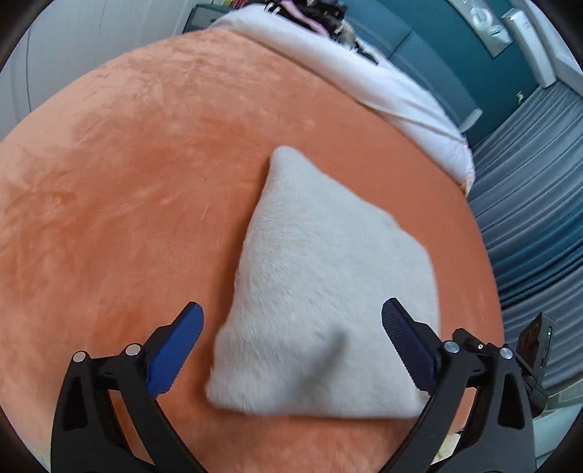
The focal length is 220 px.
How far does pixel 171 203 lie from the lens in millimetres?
188

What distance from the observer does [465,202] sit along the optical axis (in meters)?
1.126

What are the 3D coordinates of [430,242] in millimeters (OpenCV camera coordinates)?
(323, 12, 449)

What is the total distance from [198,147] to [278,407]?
0.269m

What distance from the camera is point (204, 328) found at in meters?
0.156

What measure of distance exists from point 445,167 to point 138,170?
4.572 ft

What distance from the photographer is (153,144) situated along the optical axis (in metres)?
0.203

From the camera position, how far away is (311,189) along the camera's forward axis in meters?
0.240

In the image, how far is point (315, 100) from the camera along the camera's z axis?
497 mm

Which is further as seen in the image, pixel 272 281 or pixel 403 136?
pixel 403 136

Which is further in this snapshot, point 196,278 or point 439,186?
point 439,186

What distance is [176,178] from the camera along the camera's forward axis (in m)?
0.202

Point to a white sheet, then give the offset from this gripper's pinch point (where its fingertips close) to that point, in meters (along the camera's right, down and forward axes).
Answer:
(383, 84), offset (0.363, -0.637, 0.545)

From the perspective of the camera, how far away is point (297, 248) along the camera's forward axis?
7.35 inches

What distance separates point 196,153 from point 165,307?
171 millimetres

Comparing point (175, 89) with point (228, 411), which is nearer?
point (228, 411)

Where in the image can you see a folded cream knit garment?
(321, 291)

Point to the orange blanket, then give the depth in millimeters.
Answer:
[127,181], 170 millimeters

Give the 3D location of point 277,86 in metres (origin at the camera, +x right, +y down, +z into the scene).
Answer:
(-0.031, -0.350, 0.433)

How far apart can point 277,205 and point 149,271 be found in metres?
0.131
